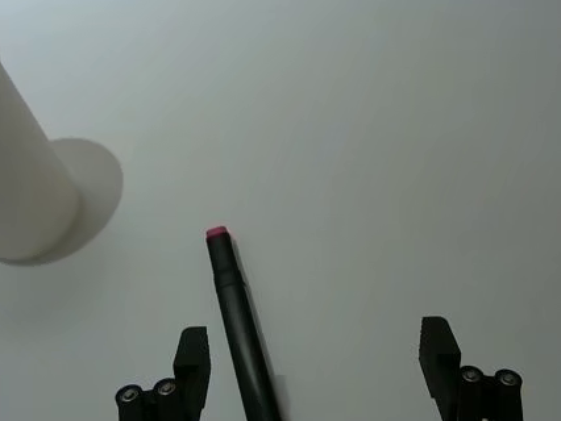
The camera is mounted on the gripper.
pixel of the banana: No banana in this image
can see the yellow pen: NO
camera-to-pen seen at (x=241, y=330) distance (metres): 0.260
